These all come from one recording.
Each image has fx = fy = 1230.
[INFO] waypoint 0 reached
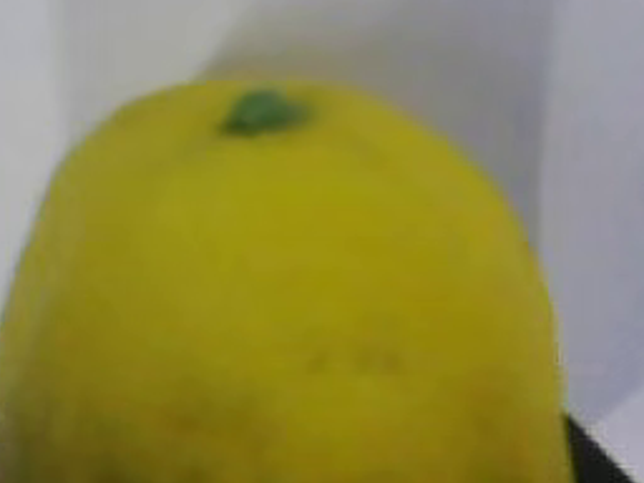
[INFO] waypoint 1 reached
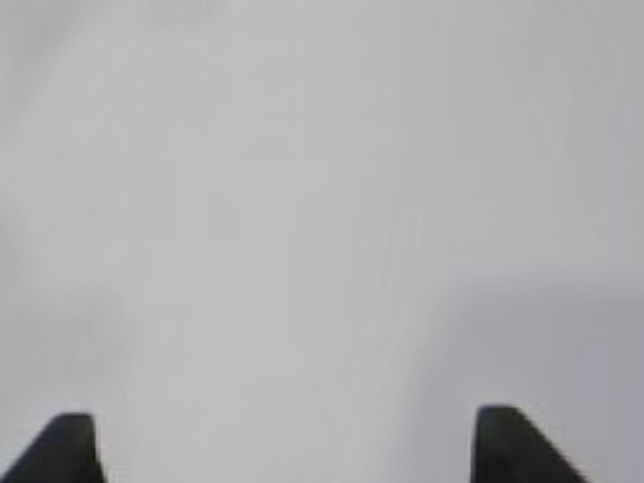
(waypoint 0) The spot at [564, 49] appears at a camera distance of 0.11 m.
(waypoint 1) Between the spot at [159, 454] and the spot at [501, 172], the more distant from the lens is the spot at [501, 172].
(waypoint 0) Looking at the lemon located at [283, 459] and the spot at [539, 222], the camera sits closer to the lemon located at [283, 459].
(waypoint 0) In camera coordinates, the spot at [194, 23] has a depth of 0.11 m.
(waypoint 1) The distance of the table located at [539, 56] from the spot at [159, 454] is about 0.22 m.
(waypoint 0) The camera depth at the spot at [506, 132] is 0.12 m.
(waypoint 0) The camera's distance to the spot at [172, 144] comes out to 0.09 m.
